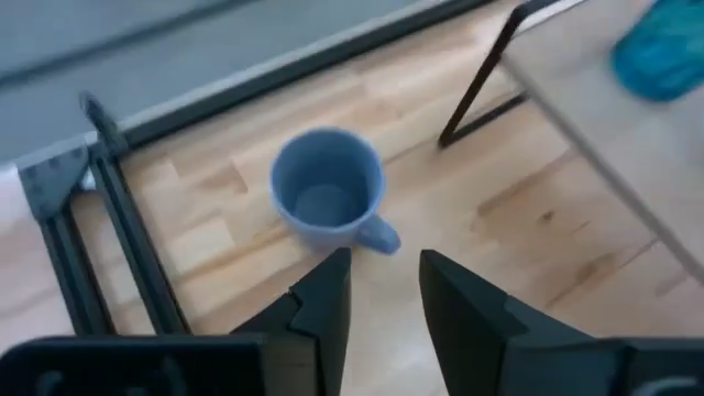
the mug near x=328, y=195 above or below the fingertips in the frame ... above
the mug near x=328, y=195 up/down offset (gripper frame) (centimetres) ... 6.0 down
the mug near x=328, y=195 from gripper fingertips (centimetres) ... 25.1
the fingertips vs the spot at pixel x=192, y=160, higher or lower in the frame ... lower
